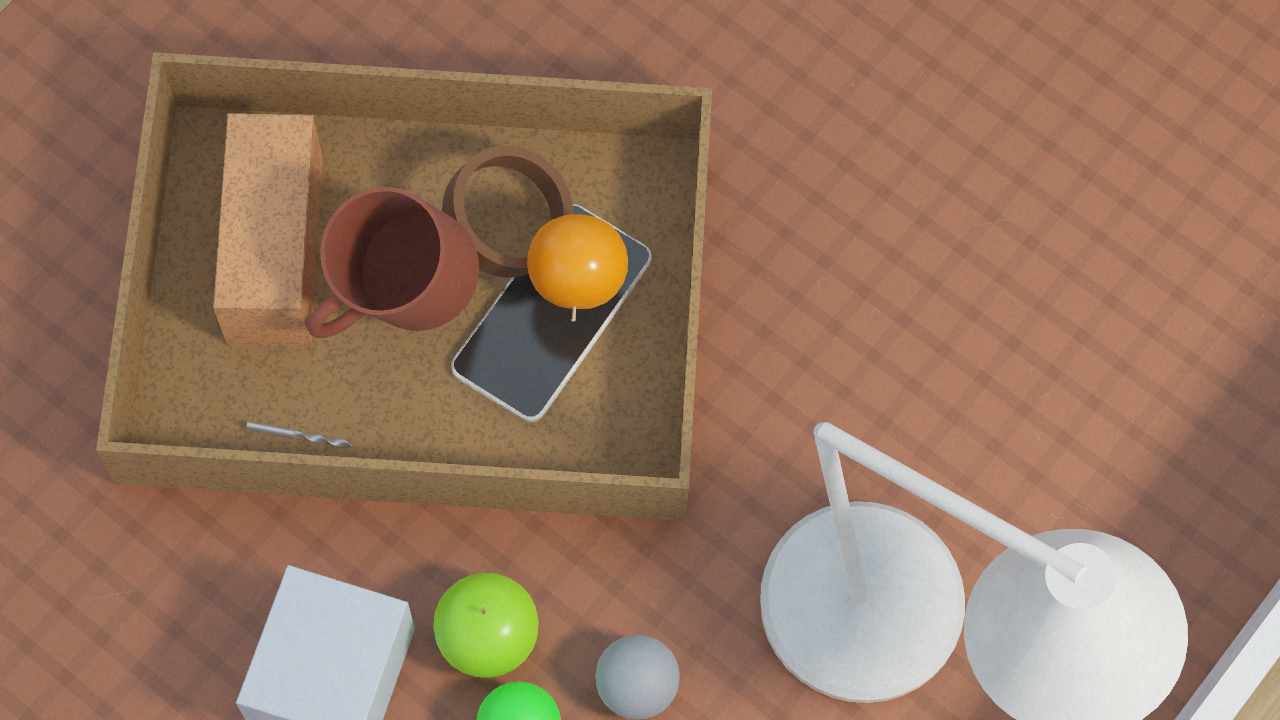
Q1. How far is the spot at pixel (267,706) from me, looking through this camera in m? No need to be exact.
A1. 1.7m.

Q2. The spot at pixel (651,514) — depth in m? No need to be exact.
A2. 1.8m.

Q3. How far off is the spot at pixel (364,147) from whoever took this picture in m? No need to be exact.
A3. 1.9m.

